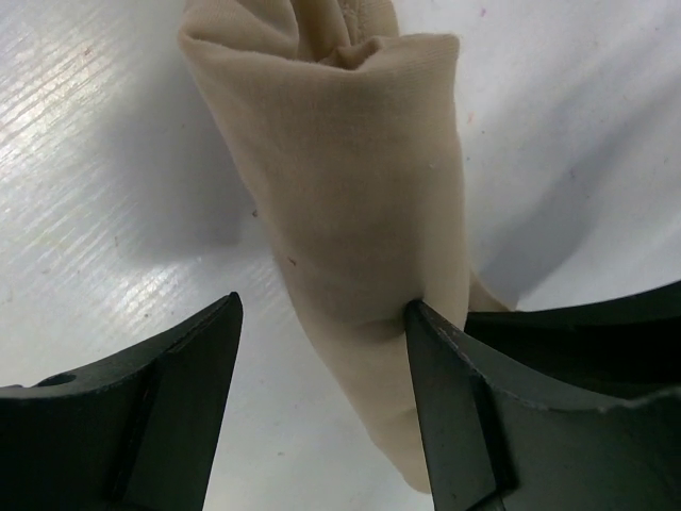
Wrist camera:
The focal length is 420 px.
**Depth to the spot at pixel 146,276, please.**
6.5in

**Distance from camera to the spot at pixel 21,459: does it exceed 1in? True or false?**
true

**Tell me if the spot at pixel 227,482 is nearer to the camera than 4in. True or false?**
false

